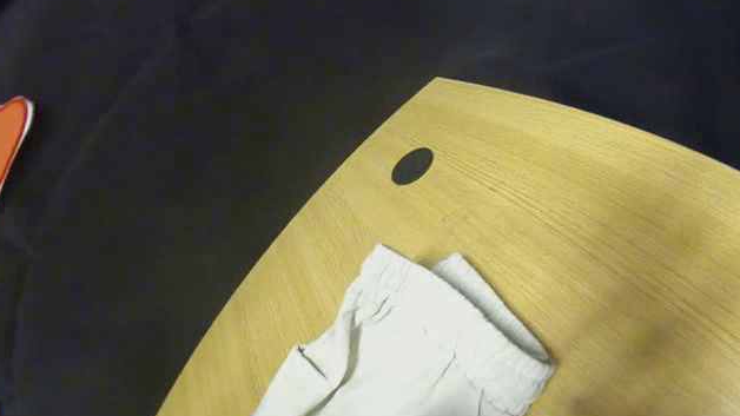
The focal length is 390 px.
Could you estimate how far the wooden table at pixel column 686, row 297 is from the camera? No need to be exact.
That's 6 inches.
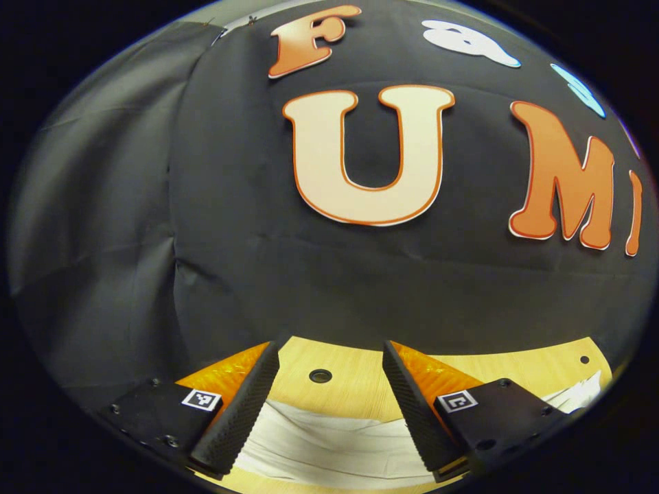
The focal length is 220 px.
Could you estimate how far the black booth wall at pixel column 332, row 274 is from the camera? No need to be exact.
That's 19 inches.
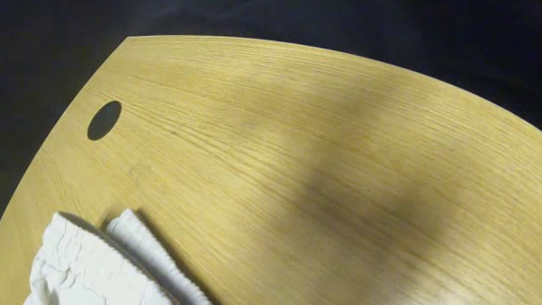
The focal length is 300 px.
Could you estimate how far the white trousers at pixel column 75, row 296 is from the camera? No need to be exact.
That's 6 inches.
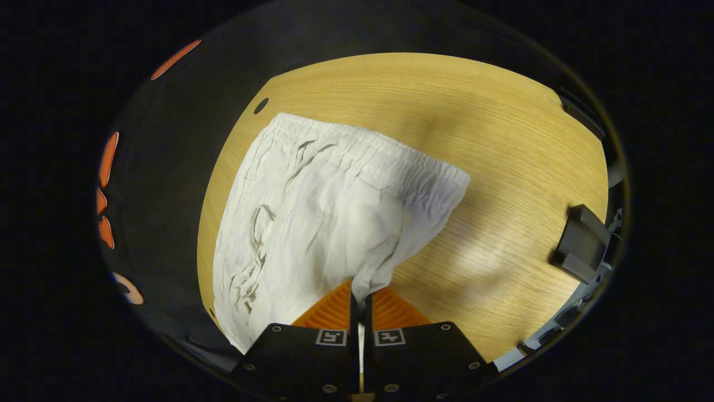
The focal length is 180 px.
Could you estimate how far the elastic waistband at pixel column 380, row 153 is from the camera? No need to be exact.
That's 6 inches.
